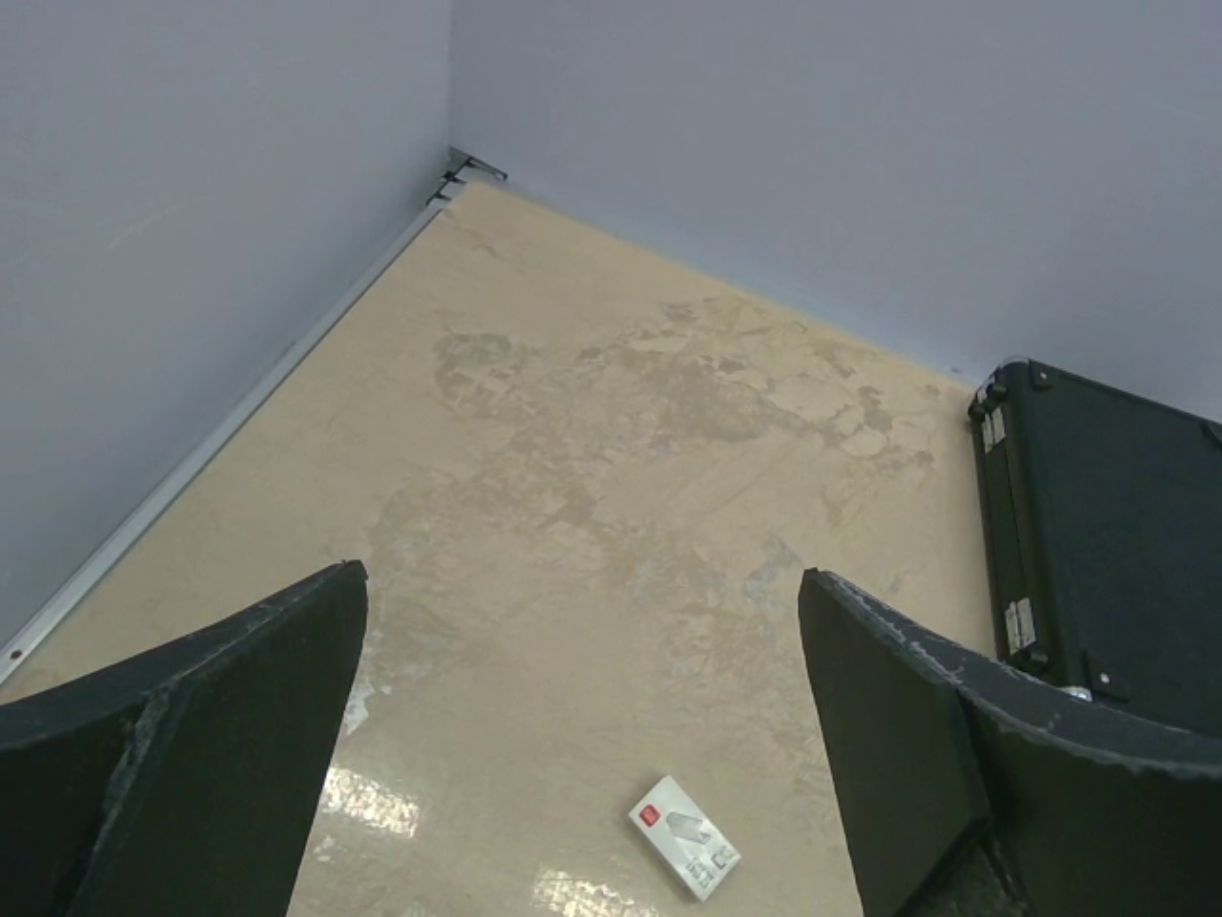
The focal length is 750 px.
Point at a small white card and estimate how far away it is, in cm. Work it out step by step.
Pixel: (680, 831)
Edges: (647, 795), (722, 879)
Apparent size = √((722 − 647)² + (879 − 795)²) = 113 px
True size ≈ 5.3 cm
Depth = focal length × true size / apparent size = 750 × 5.3 / 113 = 35.2 cm
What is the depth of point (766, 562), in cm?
49.5
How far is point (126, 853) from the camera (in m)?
0.075
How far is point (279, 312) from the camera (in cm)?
52.6
